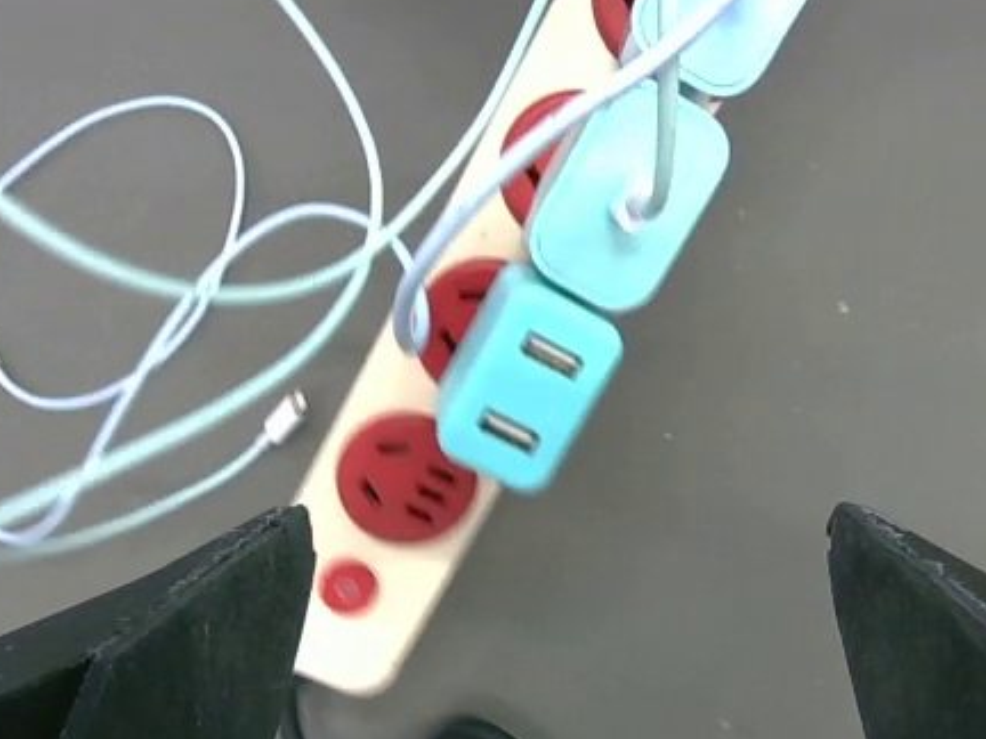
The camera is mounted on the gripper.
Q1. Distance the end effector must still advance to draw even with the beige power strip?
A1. Around 1.5in

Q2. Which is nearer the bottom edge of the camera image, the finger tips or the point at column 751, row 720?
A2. The point at column 751, row 720

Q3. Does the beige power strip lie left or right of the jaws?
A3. Left

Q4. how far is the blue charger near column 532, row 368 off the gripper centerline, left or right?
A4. 0.3in left

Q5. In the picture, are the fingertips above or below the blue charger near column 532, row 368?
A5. Below

